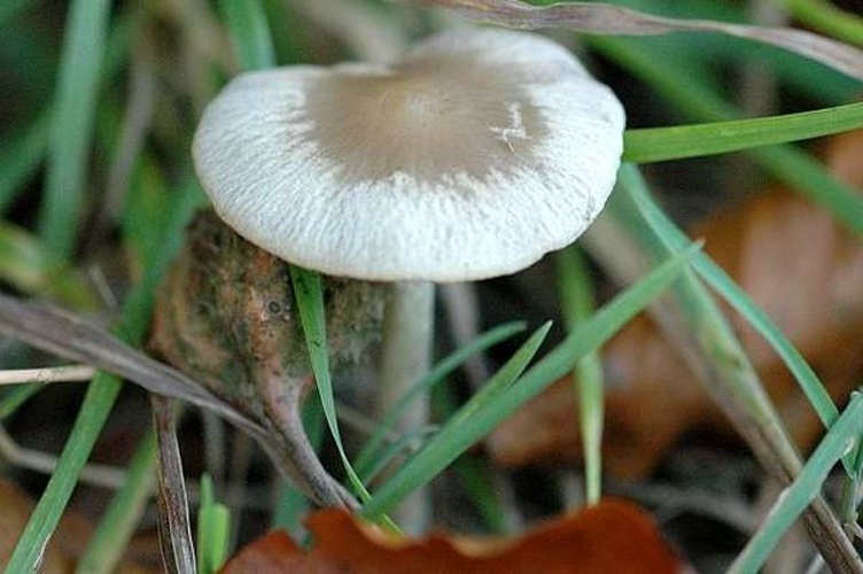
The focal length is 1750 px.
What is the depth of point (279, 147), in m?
0.152
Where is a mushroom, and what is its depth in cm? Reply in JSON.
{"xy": [413, 167], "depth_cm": 14.7}
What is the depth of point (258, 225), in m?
0.145
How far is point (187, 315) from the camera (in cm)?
16.4
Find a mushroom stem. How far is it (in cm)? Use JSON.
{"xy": [407, 371], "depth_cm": 17.6}
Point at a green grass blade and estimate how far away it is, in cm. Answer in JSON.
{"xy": [523, 387], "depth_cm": 14.8}
